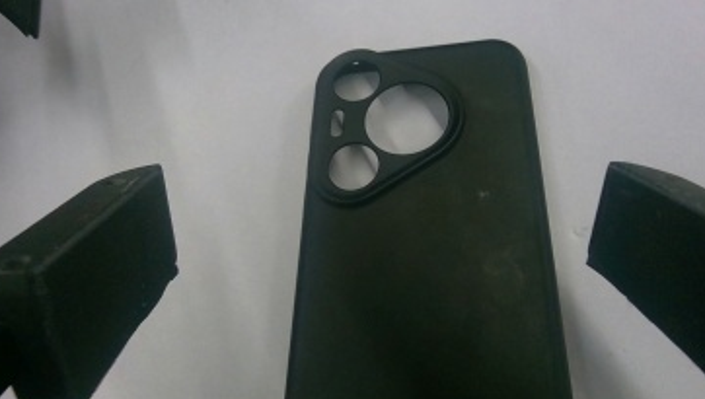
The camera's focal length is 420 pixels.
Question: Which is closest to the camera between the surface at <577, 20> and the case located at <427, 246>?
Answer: the case located at <427, 246>

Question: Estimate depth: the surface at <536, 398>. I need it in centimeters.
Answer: 10.8 centimeters

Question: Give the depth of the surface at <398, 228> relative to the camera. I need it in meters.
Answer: 0.132 meters

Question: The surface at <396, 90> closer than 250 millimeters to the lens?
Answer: yes

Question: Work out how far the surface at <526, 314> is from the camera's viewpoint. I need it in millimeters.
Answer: 116 millimeters

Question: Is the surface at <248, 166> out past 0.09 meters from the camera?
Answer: yes

